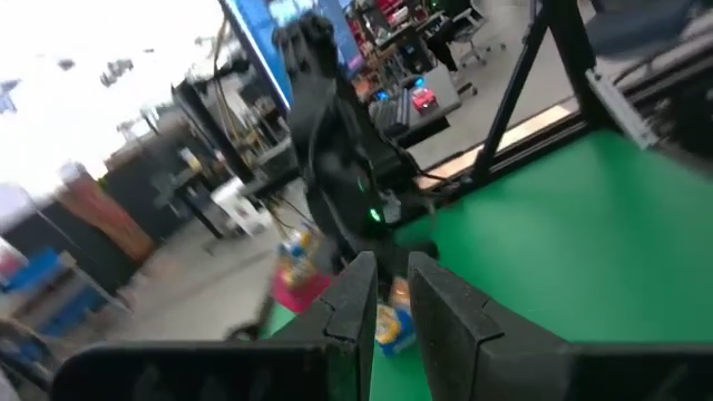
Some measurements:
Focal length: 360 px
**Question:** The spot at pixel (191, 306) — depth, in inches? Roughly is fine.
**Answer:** 140 in

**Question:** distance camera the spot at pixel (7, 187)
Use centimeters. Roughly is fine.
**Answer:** 412 cm

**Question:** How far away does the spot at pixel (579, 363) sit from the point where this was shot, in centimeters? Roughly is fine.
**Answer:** 4 cm

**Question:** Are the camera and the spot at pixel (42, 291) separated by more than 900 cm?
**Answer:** no

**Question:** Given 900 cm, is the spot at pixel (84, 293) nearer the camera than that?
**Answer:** yes

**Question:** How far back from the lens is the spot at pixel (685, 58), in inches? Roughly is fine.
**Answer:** 24 in

